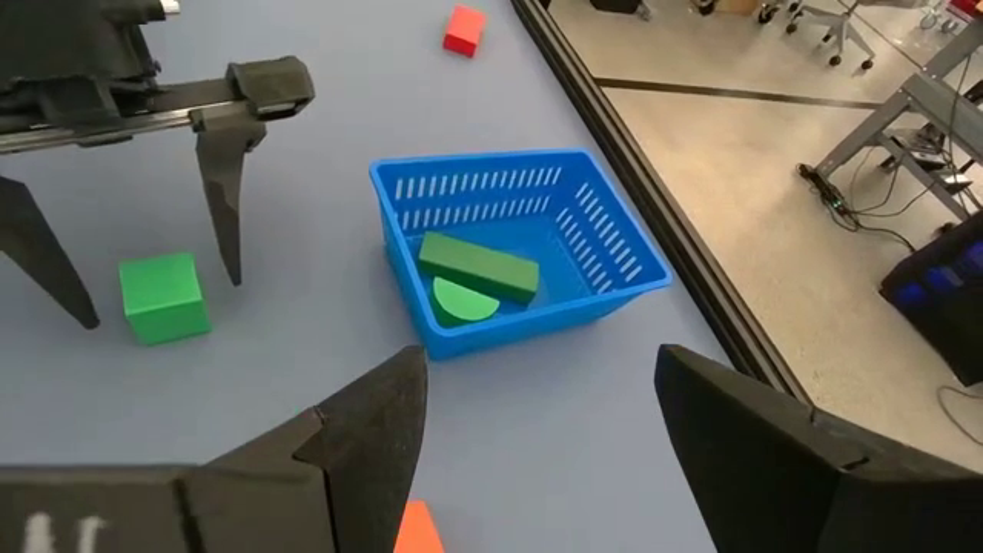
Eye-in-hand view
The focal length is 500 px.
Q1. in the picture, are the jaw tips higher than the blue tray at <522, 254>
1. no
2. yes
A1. 1

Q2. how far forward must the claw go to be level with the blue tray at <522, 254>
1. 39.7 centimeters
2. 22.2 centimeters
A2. 2

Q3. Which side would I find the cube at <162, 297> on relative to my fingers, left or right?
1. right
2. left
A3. 2

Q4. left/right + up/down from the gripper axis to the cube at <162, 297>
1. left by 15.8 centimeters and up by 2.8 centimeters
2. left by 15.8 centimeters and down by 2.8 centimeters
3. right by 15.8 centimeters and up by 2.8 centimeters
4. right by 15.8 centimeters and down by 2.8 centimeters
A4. 2

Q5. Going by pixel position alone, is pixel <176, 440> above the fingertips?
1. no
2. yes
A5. 1

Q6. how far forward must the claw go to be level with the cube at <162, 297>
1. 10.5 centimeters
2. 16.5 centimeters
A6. 1

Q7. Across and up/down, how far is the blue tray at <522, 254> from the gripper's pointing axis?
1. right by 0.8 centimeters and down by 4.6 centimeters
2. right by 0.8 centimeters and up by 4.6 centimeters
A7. 1

